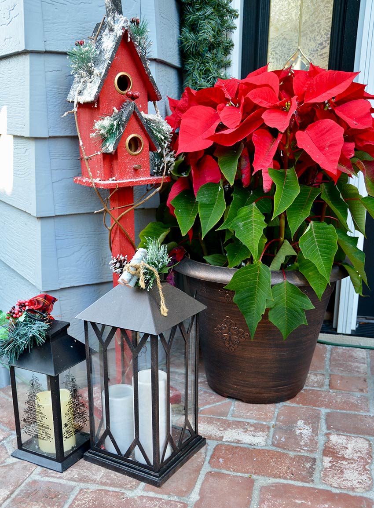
**Question:** How far is the bronze ceramic pot at x=259, y=354 from where the picture was taken? (in metres)
**Answer:** 1.65

**Question:** If I'm looking through this camera, how far away is the candle inside lantern at x=148, y=415? (in metres)
**Answer:** 1.41

**Question:** Which of the two, the surface at x=275, y=408 or the lantern foot at x=145, y=470, is further from the camera?
**Answer:** surface at x=275, y=408

**Question:** what is distance of the red wooden birdhouse at x=115, y=108 to the camera
(in metres)
**Answer:** 1.55

**Question:** is the surface at x=217, y=200 more distant from the lens than the surface at x=243, y=1
**Answer:** No.

**Question:** Let me know the depth of the black metal lantern at x=142, y=381. (in metres)
**Answer:** 1.42

**Question:** Quick one: depth of the surface at x=215, y=199? (in metres)
**Answer:** 1.57

